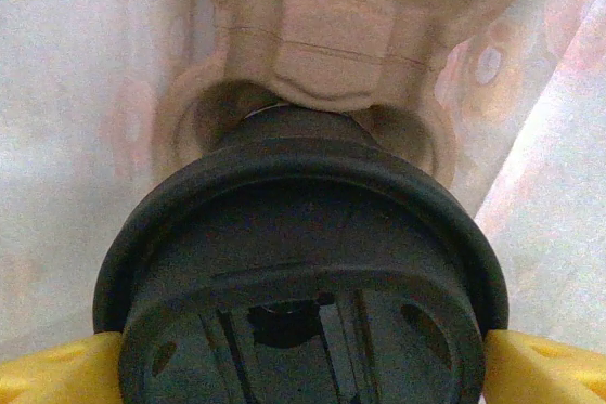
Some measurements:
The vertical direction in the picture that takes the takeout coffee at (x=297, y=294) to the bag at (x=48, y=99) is up.
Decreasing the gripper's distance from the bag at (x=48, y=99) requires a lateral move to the left.
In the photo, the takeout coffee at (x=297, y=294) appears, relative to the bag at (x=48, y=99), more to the right.
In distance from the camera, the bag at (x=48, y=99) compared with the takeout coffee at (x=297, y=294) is farther.
